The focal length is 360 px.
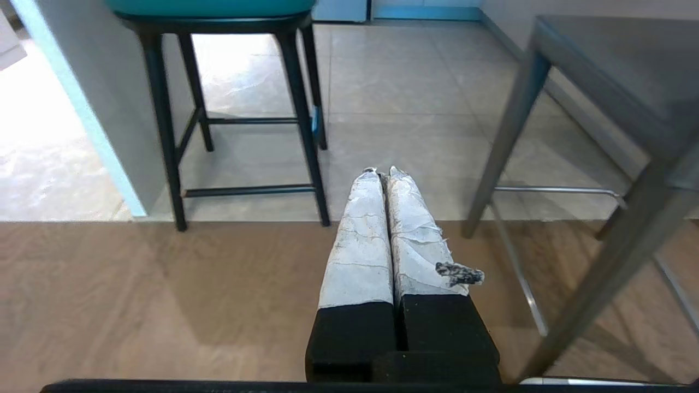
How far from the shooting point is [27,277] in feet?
2.766

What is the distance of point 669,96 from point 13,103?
2021 millimetres

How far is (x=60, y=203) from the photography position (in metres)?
1.021

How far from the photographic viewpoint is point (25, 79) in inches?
61.85

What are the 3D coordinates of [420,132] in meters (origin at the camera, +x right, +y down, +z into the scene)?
(0.268, -0.261, 1.344)

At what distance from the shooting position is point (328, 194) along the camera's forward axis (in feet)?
3.570

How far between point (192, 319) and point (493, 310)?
2.245 feet

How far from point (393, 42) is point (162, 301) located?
177.8cm

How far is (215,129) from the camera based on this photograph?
131.6 cm

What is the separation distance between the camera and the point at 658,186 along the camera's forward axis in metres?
0.362

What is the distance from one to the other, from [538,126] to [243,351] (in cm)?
131.2

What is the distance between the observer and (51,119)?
1.342 m

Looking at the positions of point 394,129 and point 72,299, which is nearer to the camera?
point 72,299

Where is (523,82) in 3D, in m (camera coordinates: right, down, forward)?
(0.331, -0.225, 0.670)

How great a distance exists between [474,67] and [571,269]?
122.5 cm

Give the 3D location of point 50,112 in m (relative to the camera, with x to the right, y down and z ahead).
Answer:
(-1.179, -0.350, 1.380)

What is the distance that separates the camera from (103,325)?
76.2cm

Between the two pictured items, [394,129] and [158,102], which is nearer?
[158,102]

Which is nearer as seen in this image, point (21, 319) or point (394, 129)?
point (21, 319)

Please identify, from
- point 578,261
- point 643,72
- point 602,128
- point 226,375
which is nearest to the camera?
point 643,72

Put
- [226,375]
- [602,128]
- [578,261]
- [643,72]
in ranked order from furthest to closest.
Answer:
[602,128]
[578,261]
[226,375]
[643,72]

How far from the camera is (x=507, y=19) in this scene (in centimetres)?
188.7

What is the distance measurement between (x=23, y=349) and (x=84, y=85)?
0.560 m
